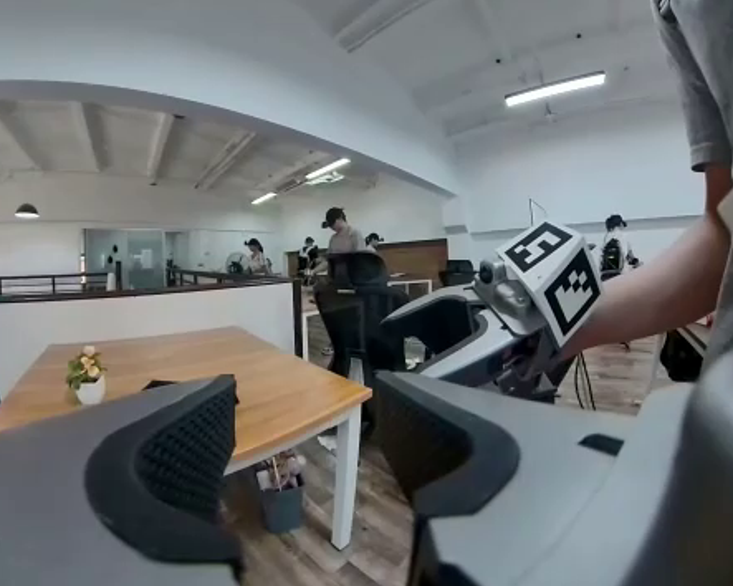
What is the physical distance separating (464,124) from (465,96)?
0.656 m

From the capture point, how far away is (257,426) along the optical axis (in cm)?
52.7

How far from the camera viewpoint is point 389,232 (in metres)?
5.090

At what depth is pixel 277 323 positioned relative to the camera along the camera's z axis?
1.636 metres

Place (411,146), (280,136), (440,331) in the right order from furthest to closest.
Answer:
(411,146)
(280,136)
(440,331)

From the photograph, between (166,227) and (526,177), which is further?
(166,227)

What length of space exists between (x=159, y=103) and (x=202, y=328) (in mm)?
1470

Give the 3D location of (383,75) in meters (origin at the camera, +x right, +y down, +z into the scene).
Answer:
(0.359, -2.708, 2.490)

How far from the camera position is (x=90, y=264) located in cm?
340.2

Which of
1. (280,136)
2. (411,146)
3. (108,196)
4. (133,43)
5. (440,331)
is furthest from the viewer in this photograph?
(108,196)

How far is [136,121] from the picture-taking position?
240.3 centimetres

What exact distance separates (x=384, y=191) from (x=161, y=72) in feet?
15.107

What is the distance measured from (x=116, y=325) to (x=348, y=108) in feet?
8.627

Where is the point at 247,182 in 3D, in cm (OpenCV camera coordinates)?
(-284.6, -267.4, 518.4)

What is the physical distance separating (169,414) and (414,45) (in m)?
3.557

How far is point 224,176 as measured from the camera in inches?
192.24

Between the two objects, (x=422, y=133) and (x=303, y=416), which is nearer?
(x=303, y=416)

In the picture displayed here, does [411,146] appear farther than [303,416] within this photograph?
Yes

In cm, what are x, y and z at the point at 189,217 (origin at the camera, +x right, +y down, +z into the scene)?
(-404.5, -166.8, 460.6)

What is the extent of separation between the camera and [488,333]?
0.686 ft

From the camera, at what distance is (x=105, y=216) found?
3.418m

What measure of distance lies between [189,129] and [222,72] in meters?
3.081

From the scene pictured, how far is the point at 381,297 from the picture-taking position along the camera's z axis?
1148mm
